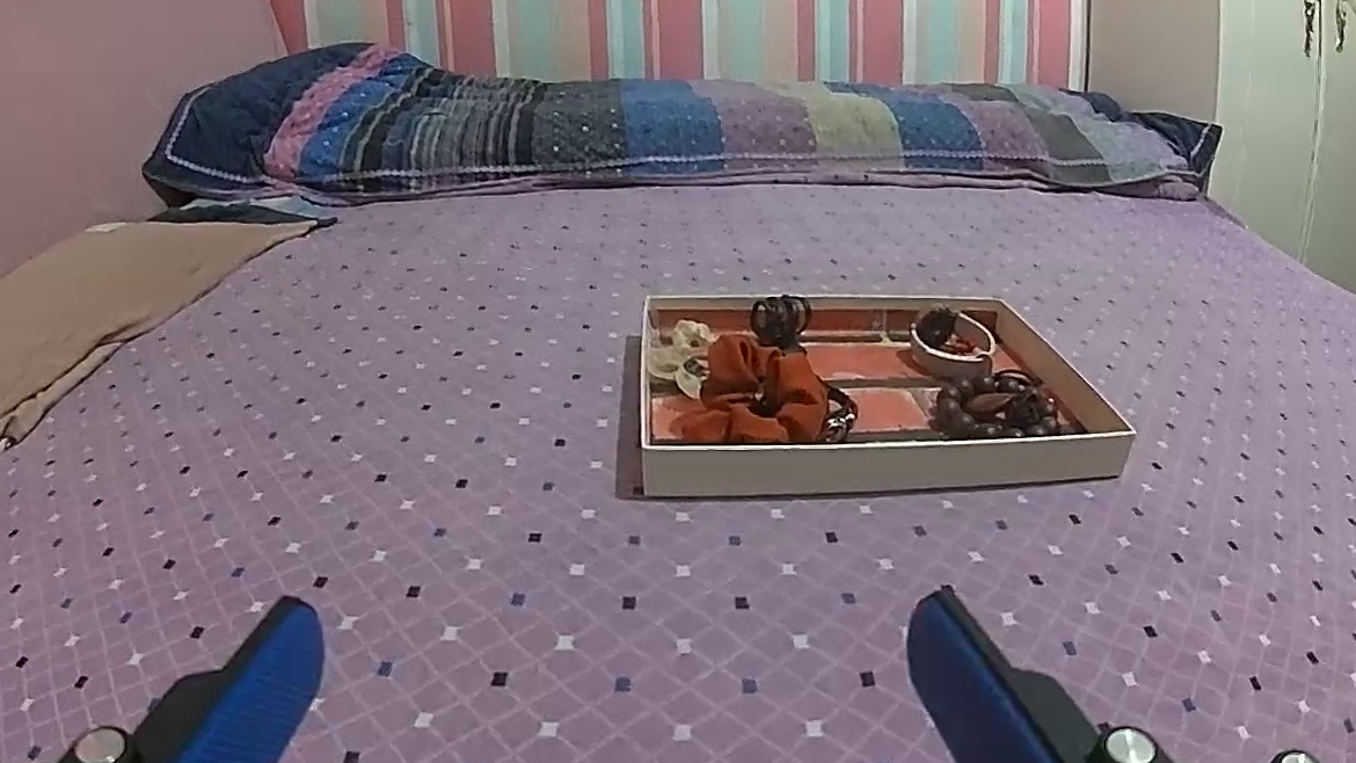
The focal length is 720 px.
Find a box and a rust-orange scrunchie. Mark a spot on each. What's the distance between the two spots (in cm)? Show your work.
Box: pixel (870, 331), depth: about 61.1 cm
Rust-orange scrunchie: pixel (748, 372), depth: about 44.9 cm
Offset across the image: about 15.1 cm
Depth offset = 61.1 - 44.9 = 16.2 cm
Distance = sqrt(offset across the image^2 + depth offset^2) = sqrt(15.1^2 + 16.2^2) = 22.1 cm
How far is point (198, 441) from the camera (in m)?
0.49
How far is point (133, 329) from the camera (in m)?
0.69
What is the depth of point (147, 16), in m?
1.15
